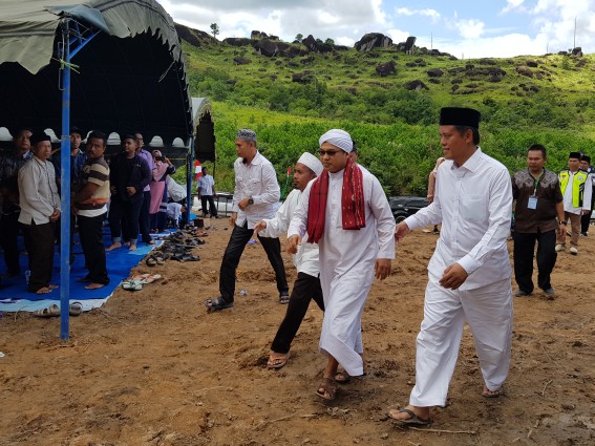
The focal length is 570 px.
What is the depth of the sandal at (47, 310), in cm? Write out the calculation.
Opposite edges: (34, 313), (60, 310)
Actual size ~ 24.9 cm
Size in pixels = sqrt((60 - 34)**2 + (313 - 310)**2) = 26 px
Depth = focal length * actual size / size in pixels = 570 * 24.9 / 26 = 545.9 cm
